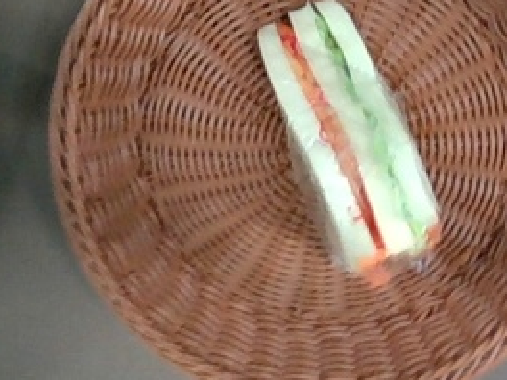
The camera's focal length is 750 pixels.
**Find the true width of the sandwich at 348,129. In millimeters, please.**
49 mm or so.

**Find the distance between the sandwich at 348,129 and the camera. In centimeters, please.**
34.5 cm.

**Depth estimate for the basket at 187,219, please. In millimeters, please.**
Its depth is about 445 mm.

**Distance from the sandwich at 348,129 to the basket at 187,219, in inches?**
About 5.5 in, straight-line.

